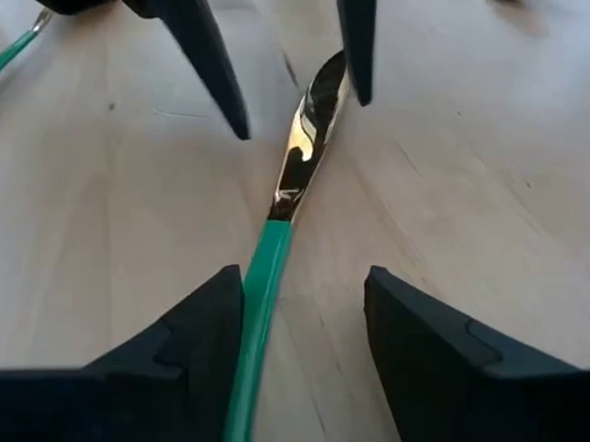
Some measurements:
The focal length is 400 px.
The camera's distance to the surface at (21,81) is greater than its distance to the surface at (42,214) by 47 millimetres.
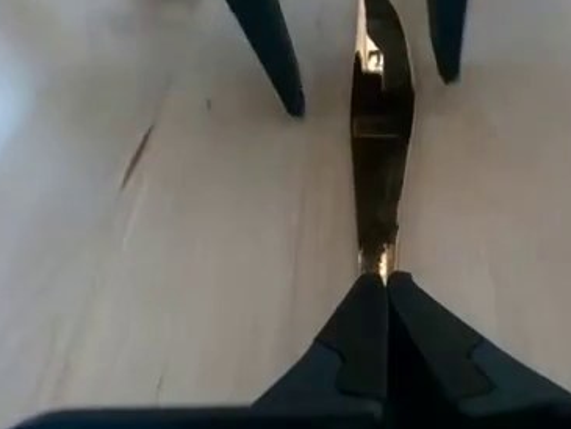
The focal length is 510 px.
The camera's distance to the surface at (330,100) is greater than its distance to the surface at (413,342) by 64 millimetres.
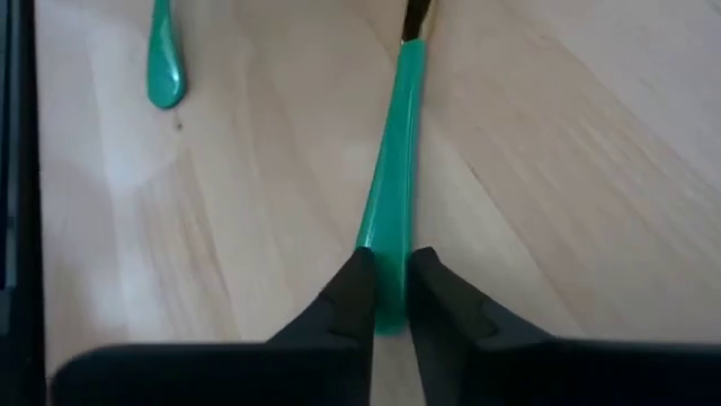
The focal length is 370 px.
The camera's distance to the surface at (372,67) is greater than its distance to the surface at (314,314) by 69 millimetres.
